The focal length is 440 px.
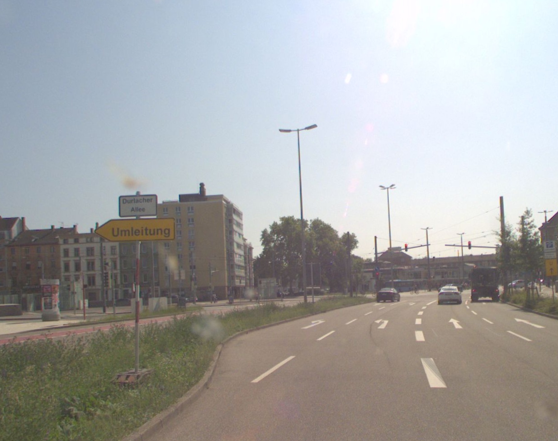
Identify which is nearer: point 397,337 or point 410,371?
point 410,371

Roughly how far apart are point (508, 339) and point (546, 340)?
98 cm

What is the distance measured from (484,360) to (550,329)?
7397 millimetres

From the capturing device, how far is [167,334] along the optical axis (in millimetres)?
12479

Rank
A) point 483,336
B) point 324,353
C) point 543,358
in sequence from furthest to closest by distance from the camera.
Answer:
point 483,336 > point 324,353 > point 543,358

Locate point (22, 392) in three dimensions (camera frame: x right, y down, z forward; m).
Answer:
(-3.15, 2.13, 5.54)

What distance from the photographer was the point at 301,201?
97.1 feet

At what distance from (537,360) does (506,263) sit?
104 feet

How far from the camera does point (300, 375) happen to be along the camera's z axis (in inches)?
293

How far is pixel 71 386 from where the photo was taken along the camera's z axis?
6.20 meters

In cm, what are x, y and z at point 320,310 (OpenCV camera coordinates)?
(265, 552, 2651)

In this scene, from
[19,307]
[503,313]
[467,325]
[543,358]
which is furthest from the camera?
[19,307]

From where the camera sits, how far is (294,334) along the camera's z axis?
14389 millimetres

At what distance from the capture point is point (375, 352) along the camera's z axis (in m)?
10.0

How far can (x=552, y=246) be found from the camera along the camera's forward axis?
21968 millimetres

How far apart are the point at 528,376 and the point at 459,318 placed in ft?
44.8

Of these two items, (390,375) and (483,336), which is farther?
(483,336)

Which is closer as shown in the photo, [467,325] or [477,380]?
[477,380]

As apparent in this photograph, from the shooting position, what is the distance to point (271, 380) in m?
7.16

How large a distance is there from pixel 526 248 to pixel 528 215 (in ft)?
7.41

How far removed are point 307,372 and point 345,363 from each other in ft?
3.26

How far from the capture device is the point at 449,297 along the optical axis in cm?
3354

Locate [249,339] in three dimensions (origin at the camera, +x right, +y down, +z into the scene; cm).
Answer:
(-87, 367, 1347)
